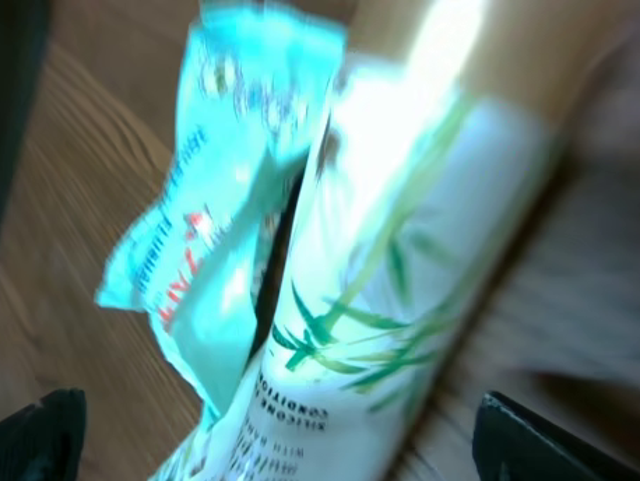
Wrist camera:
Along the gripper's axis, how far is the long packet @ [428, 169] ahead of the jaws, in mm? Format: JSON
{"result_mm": 11}
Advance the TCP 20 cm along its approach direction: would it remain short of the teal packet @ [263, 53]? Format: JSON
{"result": false}
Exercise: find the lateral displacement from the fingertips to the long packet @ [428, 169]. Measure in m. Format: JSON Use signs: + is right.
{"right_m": 0.028}
